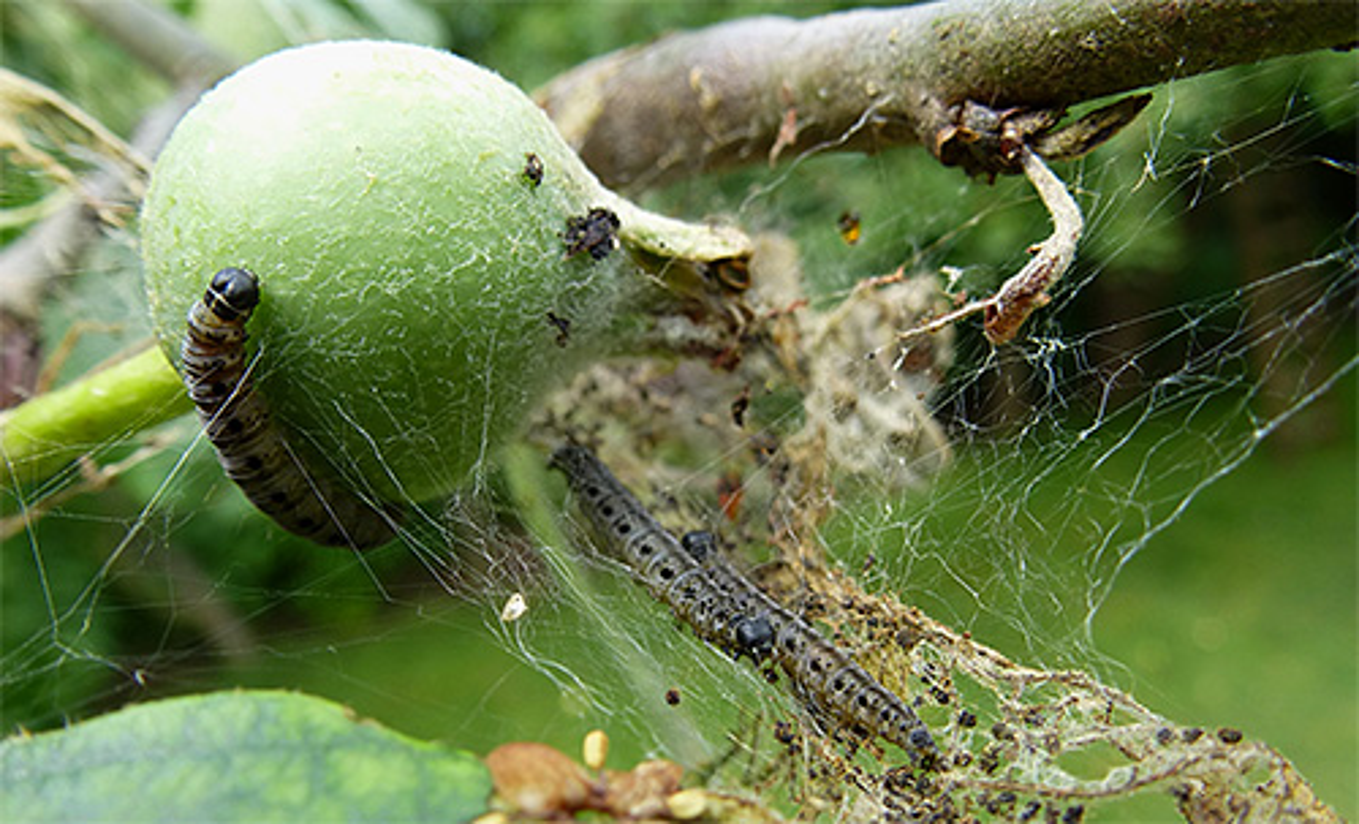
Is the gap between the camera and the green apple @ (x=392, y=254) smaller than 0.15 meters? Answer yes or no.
Yes.
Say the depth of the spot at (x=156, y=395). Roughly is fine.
9 centimeters.
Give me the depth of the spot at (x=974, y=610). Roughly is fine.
8 centimeters.
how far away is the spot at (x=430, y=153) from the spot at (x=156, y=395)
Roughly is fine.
3 centimeters.
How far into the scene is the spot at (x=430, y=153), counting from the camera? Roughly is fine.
8 centimeters.
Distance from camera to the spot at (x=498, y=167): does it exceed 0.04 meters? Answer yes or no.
Yes.
